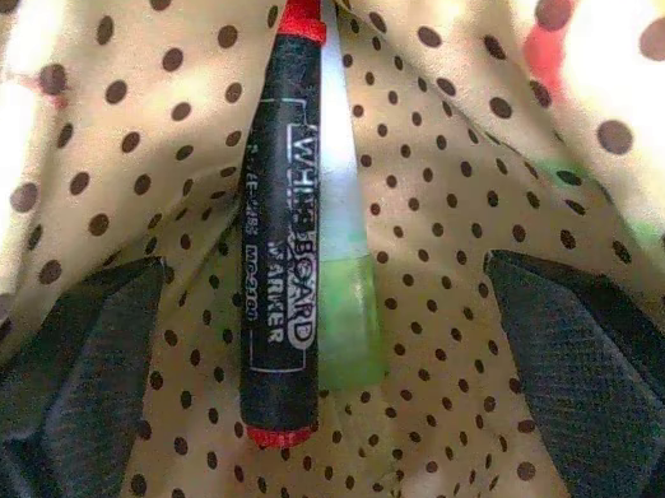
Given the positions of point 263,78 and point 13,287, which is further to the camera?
point 263,78

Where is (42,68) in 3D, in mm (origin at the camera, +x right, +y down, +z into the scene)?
(-35, -22, 58)

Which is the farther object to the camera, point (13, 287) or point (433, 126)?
point (433, 126)

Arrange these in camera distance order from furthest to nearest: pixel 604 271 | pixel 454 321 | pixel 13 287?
1. pixel 454 321
2. pixel 604 271
3. pixel 13 287

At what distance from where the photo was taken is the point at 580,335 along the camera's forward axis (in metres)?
0.075

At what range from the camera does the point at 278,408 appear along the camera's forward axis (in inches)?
4.78

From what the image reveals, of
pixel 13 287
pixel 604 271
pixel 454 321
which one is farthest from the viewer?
pixel 454 321

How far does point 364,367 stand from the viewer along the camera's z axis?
0.142 m

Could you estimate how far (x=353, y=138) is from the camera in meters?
0.134

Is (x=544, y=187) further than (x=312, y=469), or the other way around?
(x=312, y=469)

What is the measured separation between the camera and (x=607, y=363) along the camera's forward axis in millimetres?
69

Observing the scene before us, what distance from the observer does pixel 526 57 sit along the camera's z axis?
0.066 meters

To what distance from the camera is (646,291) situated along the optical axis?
0.083 metres

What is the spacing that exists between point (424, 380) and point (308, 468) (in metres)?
0.039

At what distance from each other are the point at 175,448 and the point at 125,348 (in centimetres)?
5.2

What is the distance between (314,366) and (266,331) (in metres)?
0.015

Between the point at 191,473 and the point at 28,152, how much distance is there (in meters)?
0.086

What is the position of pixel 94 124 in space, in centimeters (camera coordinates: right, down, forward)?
(-3.4, -1.8, 6.9)

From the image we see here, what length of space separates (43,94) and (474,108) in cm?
6.5

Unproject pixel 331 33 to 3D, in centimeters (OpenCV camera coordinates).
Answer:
(0.0, -5.4, 12.5)

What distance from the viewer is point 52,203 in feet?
0.219

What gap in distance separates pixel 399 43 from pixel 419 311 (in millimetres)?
73

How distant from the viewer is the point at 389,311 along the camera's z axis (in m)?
0.141
